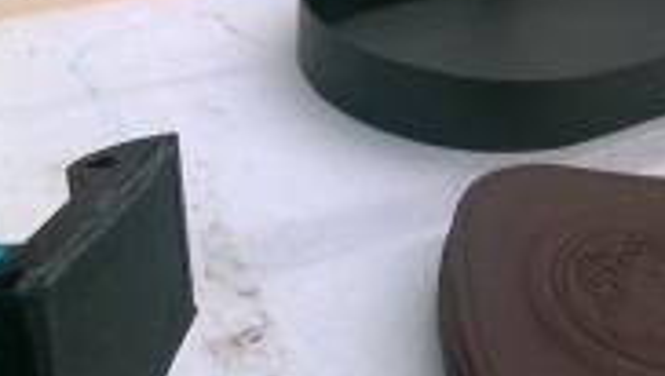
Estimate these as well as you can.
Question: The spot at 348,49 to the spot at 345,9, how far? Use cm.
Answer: 8.9

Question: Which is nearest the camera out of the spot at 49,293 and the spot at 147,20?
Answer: spot at 49,293

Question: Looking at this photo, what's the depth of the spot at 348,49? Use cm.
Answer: 28.9

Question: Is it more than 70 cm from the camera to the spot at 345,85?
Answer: No

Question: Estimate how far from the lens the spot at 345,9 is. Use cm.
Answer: 37.2

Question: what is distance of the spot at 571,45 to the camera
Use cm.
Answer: 35.9

